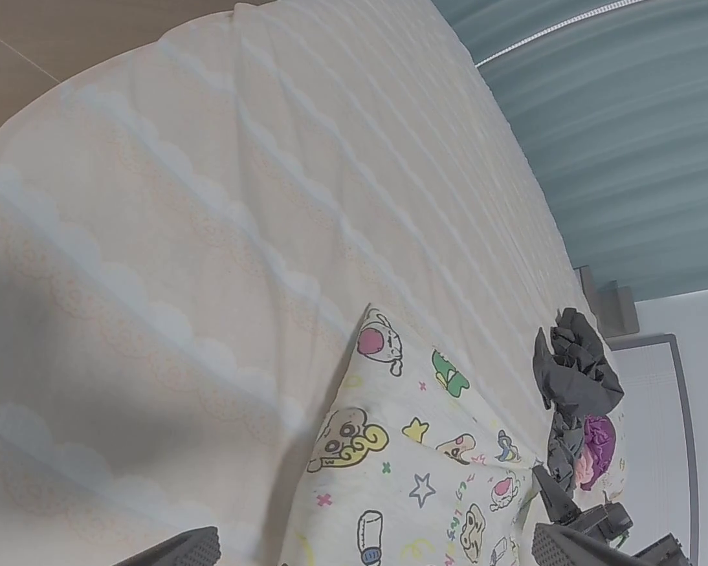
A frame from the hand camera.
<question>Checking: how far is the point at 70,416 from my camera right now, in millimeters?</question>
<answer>107 millimeters from the camera.</answer>
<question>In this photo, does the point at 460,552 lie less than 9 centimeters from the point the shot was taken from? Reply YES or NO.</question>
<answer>NO</answer>
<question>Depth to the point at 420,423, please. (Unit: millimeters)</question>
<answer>Estimated at 206 millimeters.</answer>
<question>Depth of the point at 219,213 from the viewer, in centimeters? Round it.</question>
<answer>Close to 20 centimeters.</answer>
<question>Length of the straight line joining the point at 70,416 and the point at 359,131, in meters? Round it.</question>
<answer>Approximately 0.33 meters.</answer>
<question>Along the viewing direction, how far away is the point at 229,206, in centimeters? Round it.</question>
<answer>I'd estimate 21 centimeters.</answer>
